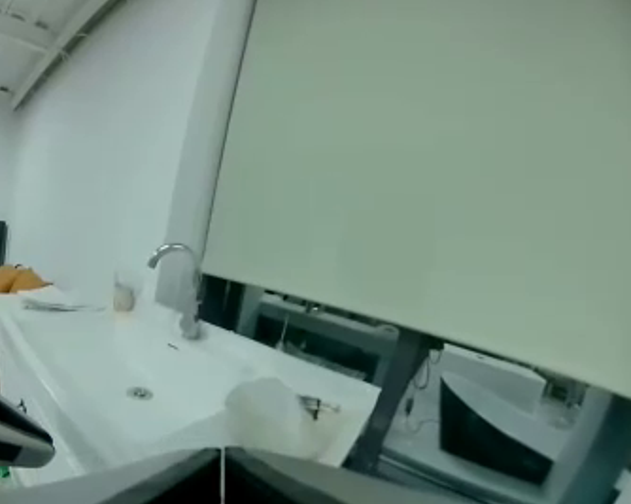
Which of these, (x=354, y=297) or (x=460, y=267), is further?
(x=354, y=297)

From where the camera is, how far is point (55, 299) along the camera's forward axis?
2.070 ft

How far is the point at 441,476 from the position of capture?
2.692 ft

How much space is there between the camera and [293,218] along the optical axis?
36.37 inches

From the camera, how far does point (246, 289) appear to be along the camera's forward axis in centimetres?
136.6

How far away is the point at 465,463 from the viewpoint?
38.03 inches

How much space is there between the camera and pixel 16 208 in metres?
1.91

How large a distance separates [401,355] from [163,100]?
124.5cm

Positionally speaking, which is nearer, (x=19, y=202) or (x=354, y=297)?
(x=354, y=297)

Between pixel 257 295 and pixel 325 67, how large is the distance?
3.586ft

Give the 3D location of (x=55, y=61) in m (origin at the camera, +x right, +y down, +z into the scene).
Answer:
(-2.409, -2.138, 1.942)

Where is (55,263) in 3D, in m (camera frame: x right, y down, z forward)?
(-1.558, 0.010, 1.291)

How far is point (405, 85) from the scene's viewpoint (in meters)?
0.84

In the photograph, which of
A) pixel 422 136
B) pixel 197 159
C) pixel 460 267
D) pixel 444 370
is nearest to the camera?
pixel 460 267

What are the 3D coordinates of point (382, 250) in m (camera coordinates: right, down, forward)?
(0.182, -0.007, 0.808)

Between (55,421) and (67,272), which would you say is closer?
(55,421)

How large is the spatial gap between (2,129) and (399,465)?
5.26 meters

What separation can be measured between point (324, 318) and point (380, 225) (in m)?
0.74

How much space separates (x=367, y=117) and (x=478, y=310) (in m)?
0.61

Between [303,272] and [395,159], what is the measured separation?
1.373 feet

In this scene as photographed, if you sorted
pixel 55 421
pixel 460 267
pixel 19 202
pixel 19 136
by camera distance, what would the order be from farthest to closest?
pixel 19 136 > pixel 19 202 > pixel 460 267 > pixel 55 421

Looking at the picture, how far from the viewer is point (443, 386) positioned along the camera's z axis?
4.066ft

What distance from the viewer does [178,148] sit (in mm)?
925
